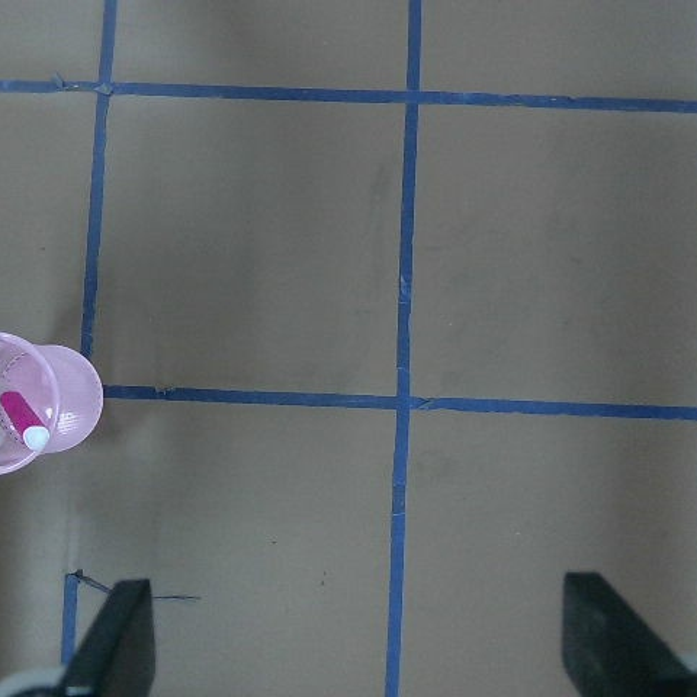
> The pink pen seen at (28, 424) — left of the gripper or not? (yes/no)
Yes.
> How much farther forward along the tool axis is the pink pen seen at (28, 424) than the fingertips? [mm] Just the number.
284
